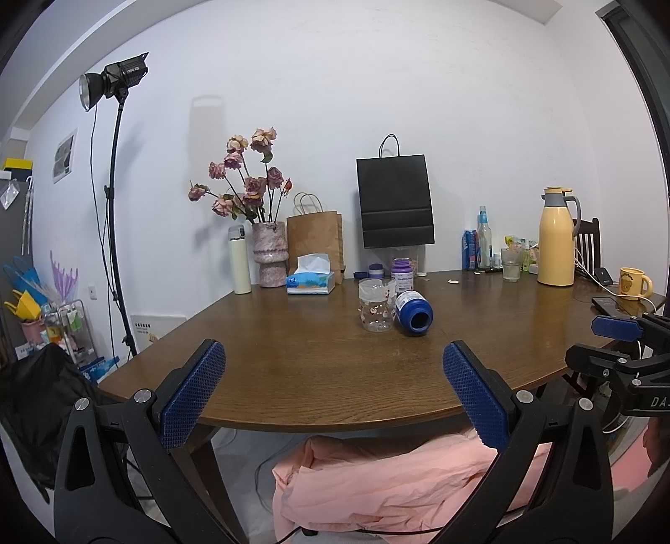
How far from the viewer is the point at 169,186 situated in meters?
0.987

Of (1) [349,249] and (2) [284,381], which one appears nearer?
(2) [284,381]

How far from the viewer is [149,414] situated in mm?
55

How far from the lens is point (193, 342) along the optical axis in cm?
45.1

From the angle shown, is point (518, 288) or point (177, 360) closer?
point (177, 360)

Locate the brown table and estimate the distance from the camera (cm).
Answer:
(293,368), 35.5 cm

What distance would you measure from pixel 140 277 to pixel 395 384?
4.318 feet

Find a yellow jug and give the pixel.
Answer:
(555, 238)

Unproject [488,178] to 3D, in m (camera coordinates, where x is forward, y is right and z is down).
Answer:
(0.949, 0.689, -0.389)

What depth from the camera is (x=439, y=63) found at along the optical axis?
2.856 ft

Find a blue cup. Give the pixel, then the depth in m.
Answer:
[413,317], 0.437 m

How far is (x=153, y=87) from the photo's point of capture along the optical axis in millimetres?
902

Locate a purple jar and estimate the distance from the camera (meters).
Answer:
(402, 273), 0.693 meters

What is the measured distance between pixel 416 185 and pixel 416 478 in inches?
33.36

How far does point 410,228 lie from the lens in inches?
33.93

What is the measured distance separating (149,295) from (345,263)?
0.998 metres

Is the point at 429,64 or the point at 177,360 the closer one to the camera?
the point at 177,360

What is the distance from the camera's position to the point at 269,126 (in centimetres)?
94.5

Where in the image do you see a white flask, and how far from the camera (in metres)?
(239, 259), 0.840 metres

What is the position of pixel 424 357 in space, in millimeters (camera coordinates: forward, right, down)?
(354, 137, 137)

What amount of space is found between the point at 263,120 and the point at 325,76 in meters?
0.340

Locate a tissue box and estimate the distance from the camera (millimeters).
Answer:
(310, 280), 780 millimeters

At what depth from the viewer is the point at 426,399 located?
255 mm
